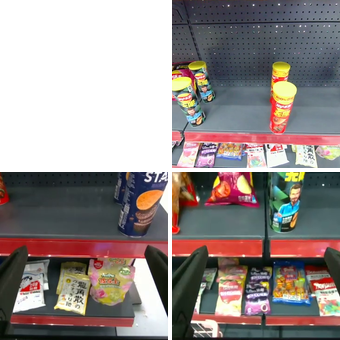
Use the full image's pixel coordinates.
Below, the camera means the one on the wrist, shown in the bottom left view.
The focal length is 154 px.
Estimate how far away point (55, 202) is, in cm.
45.9
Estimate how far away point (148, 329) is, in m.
1.156
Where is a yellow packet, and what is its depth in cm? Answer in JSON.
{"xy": [74, 288], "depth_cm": 71.4}
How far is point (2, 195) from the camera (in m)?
0.441
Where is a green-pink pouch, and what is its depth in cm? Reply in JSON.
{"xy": [112, 284], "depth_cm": 61.5}
